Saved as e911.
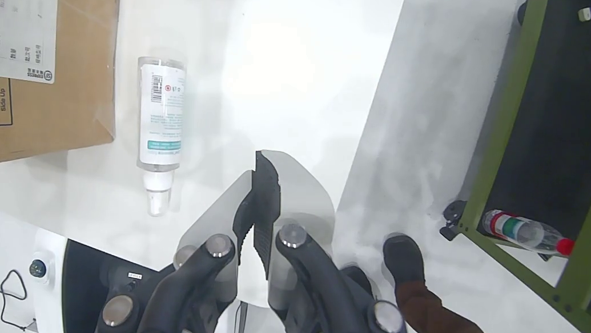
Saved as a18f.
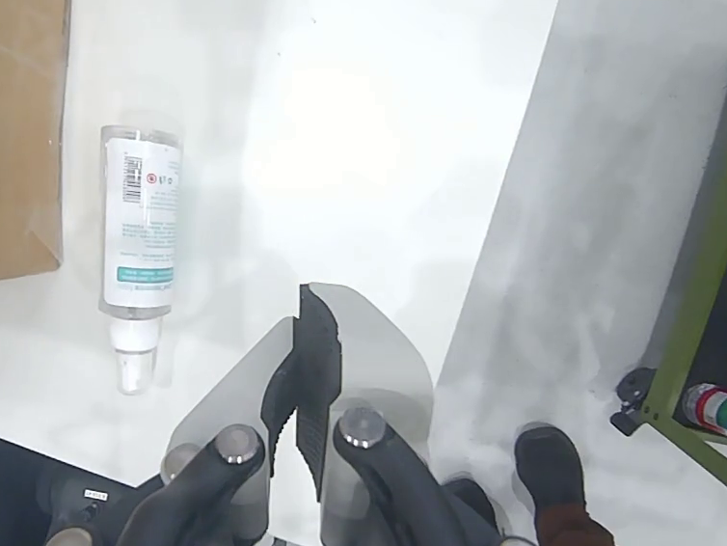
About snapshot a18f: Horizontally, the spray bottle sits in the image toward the left.
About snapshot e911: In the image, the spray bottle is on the left.
